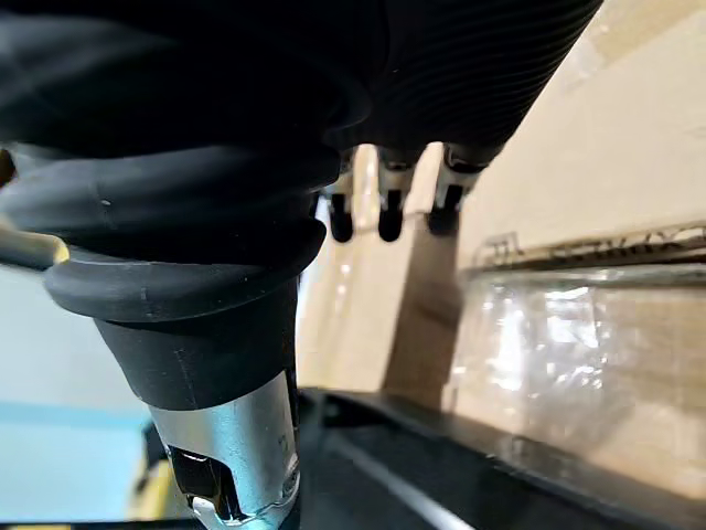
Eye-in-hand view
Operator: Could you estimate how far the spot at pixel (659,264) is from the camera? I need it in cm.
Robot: about 11.3 cm
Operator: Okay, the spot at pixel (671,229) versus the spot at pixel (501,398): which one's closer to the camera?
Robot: the spot at pixel (671,229)
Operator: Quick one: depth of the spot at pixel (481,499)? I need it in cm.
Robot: about 13.2 cm
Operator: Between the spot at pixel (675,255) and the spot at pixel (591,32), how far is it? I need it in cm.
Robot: about 10.5 cm
